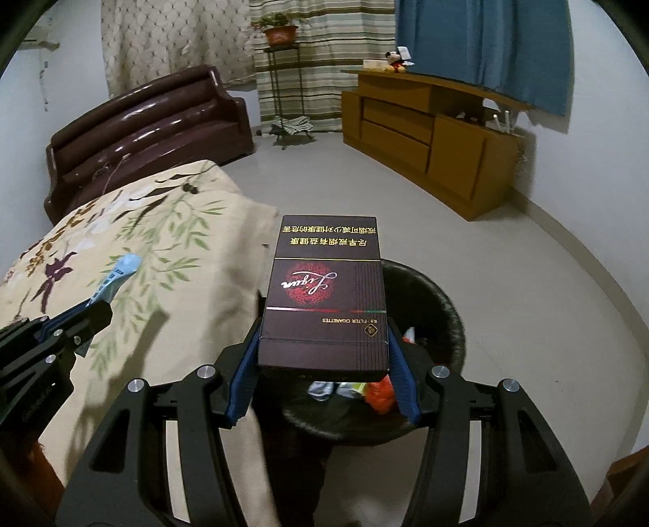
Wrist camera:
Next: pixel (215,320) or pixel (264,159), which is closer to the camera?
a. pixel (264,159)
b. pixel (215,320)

b.

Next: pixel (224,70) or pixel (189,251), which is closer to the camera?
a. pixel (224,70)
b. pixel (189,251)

b.

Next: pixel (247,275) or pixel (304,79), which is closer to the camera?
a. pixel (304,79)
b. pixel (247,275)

b.

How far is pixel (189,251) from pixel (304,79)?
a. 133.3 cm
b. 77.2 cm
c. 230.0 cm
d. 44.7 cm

c.

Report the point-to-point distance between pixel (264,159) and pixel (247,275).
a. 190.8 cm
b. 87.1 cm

a.

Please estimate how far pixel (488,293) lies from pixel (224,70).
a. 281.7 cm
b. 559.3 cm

a.

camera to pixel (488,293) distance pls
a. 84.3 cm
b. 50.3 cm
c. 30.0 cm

a.

